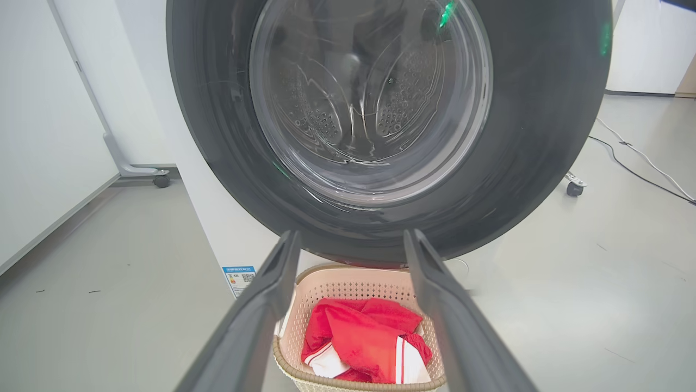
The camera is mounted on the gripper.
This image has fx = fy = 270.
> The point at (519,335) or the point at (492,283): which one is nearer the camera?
point at (519,335)
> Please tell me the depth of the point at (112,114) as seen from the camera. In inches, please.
36.6
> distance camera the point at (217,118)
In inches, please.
13.6
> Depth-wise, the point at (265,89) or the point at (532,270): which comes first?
point at (265,89)
